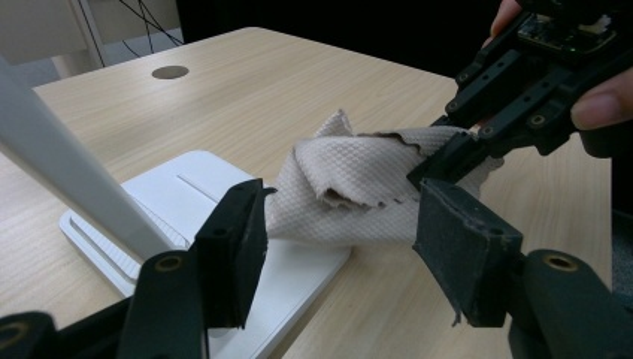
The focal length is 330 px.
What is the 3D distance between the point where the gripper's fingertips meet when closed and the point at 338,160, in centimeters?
6.4

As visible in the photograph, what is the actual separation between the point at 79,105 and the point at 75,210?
0.372 meters

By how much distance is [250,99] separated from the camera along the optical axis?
0.400 m

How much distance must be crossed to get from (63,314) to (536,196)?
357 millimetres

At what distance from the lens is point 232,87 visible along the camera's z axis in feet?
1.388

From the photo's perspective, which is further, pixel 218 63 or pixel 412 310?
pixel 218 63

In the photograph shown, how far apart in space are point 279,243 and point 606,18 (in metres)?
0.206

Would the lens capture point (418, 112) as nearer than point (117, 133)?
No

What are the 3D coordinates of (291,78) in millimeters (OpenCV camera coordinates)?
(-34, -142, 452)

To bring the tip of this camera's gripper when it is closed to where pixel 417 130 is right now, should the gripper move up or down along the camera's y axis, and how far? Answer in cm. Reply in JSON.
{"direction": "up", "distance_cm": 3.5}

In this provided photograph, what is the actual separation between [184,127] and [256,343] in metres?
0.254

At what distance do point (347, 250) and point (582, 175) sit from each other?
255 millimetres

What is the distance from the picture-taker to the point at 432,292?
0.674ft

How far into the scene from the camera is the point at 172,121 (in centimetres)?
35.2

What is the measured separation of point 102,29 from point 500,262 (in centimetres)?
180.5

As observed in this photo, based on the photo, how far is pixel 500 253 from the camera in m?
0.068

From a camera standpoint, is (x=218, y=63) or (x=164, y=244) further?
(x=218, y=63)

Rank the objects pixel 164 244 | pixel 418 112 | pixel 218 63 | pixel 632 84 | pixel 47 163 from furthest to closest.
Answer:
pixel 218 63, pixel 418 112, pixel 632 84, pixel 164 244, pixel 47 163

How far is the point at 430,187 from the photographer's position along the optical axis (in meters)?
0.094

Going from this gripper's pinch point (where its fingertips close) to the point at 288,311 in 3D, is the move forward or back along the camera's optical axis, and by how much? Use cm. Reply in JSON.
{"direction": "forward", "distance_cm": 6.1}

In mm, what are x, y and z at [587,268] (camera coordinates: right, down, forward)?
(52, 17, 62)

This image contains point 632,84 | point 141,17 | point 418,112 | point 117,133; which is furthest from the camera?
point 141,17

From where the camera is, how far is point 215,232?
0.239 feet

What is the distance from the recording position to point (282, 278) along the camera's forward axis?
19.2cm

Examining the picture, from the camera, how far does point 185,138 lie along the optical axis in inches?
12.89

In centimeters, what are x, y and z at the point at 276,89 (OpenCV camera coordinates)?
(-5.1, -11.9, 42.5)

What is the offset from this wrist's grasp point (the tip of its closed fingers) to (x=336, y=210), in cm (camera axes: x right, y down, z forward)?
(0.2, 0.9, 6.9)
